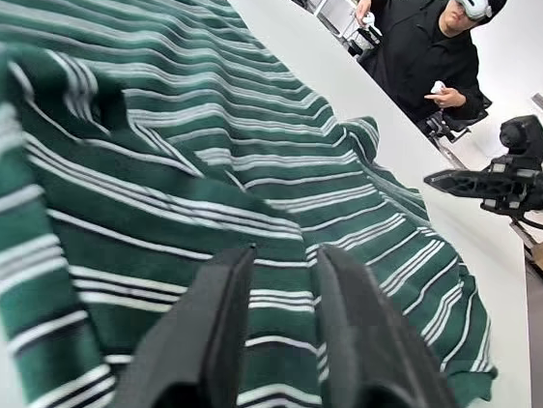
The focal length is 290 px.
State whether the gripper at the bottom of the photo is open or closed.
The gripper is open, with a gap between its two dark fingers.
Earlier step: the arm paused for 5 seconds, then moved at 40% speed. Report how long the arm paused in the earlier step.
The arm paused for 5 seconds.
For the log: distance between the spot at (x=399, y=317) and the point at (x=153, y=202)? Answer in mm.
128
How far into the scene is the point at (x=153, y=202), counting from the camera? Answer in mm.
151
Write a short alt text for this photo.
A robot's wrist camera looks over a green striped cloth on a white table, with a person in a headset in the background.
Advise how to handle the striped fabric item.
Pinch it gently at an edge and lift slowly so that it doesn't bunch up or snag.
